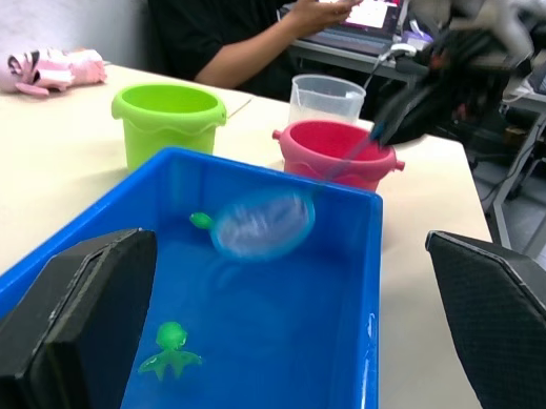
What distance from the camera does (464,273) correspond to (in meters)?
0.08

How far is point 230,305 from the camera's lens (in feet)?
0.99

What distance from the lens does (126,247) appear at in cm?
8.0

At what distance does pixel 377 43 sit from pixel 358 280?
124.1cm

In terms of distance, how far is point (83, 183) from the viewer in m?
0.46

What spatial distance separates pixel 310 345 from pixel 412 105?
7.45 inches

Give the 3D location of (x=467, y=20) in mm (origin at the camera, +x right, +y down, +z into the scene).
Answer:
(131, -124, 280)

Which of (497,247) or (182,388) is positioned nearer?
(497,247)

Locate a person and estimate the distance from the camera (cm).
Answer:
(250, 11), 103.2 cm

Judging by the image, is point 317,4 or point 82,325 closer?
point 82,325

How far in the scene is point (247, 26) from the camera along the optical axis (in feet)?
3.38

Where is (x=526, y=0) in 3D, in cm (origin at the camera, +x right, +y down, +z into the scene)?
(16.2, -13.1, 26.5)

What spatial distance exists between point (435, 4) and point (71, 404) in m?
0.32

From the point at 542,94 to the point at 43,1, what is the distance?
4.008 ft

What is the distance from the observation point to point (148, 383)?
23.6 centimetres

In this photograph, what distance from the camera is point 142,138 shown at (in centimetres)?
41.4

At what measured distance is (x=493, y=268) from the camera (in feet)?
0.24

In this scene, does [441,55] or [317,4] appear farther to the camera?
[317,4]
